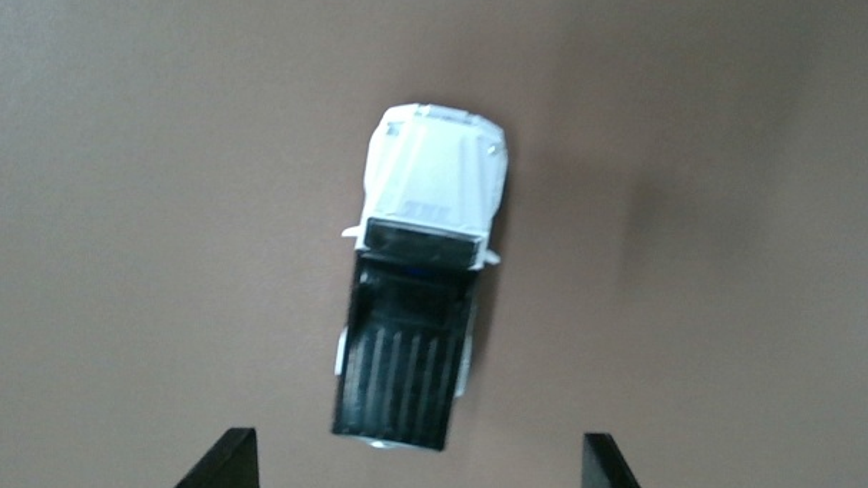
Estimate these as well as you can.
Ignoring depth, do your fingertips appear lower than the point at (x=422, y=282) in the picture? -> yes
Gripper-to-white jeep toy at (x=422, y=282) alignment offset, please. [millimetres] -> 3 left, 40 up
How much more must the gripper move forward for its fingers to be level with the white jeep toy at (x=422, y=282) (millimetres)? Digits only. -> 44
